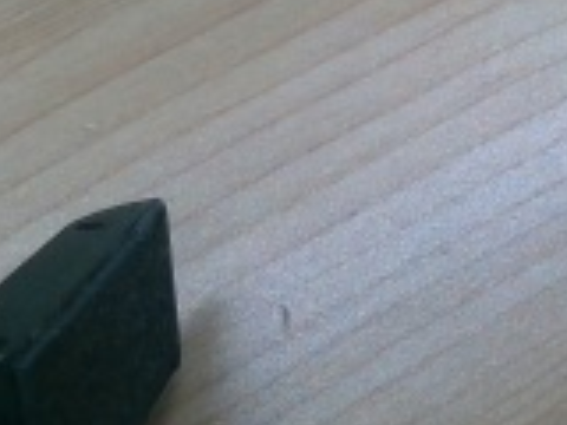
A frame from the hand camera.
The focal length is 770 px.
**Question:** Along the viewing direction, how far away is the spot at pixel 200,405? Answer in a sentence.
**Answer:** Relative to the camera, the spot at pixel 200,405 sits at a depth of 13.4 cm.

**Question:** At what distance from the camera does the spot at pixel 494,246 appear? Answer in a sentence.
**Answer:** The camera depth at the spot at pixel 494,246 is 14.5 cm.

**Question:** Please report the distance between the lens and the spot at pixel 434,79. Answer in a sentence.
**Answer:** The camera sees the spot at pixel 434,79 at a depth of 16.3 cm.

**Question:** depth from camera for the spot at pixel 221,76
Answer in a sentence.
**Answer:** The estimated depth of the spot at pixel 221,76 from the camera is 17.1 cm.

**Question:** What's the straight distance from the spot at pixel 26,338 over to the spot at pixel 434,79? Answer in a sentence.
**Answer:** Between the spot at pixel 26,338 and the spot at pixel 434,79, the distance is 10.9 cm.

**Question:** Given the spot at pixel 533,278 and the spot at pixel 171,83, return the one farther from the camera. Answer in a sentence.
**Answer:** When the spot at pixel 533,278 and the spot at pixel 171,83 are compared by camera distance, the farther is the spot at pixel 171,83.

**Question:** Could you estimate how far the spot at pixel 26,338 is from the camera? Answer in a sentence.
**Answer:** From where the picture was taken, the spot at pixel 26,338 is about 8.0 cm away.

